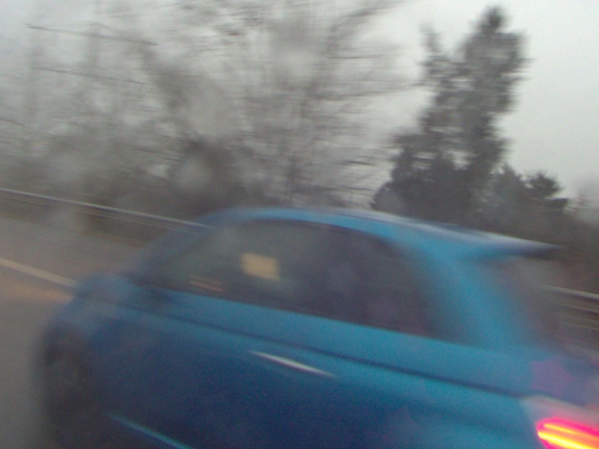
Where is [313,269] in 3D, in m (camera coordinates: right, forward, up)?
(0.06, 2.30, -0.18)

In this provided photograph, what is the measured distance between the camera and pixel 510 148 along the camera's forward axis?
4049 cm

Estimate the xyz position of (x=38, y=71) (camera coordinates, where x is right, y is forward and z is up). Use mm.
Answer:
(-12694, 27068, 7241)

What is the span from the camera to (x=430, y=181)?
123ft

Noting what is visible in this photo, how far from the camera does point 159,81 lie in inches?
820

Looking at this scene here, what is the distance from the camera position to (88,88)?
2497 cm

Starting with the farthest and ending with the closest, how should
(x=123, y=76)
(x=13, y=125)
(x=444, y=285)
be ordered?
(x=123, y=76)
(x=13, y=125)
(x=444, y=285)

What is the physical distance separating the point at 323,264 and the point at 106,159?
72.8ft

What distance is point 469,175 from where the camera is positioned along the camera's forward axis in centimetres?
3612

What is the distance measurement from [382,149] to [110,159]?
1279 cm

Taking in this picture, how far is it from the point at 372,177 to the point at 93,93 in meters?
13.4

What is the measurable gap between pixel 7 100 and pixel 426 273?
28.2 metres

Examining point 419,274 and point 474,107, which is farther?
point 474,107

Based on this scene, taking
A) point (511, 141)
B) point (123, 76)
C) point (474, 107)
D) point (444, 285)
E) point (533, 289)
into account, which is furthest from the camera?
point (511, 141)

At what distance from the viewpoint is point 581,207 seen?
7111 centimetres

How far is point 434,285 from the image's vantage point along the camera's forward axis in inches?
93.2

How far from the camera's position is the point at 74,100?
29375 mm

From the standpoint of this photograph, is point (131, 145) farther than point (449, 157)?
No

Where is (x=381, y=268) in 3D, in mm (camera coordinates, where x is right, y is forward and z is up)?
(340, 2187, -171)

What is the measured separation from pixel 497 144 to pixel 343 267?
3540 centimetres

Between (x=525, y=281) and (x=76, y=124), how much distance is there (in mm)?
27420

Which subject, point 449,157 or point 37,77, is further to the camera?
point 449,157

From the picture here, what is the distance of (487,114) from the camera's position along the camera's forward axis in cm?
3481
